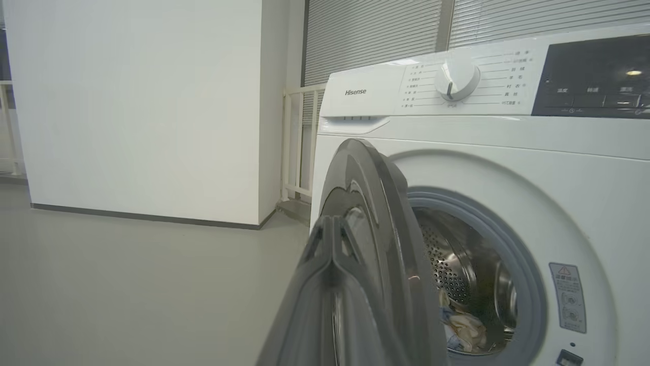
[request] Determine whether pixel (482, 309) is positioned farther from the camera than pixel (180, 81).
[reply] no
[request] Distance from pixel (542, 338) to pixel (115, 185)? No need to be exact.
[reply] 2.1 m
[request] Distance of pixel (231, 154) from the lens? No need to be exact.
[reply] 1.6 m
[request] What is the depth separation between pixel (576, 333) and pixel (115, 185), the farther of the two? No need to be exact.
[reply] 1.3 m
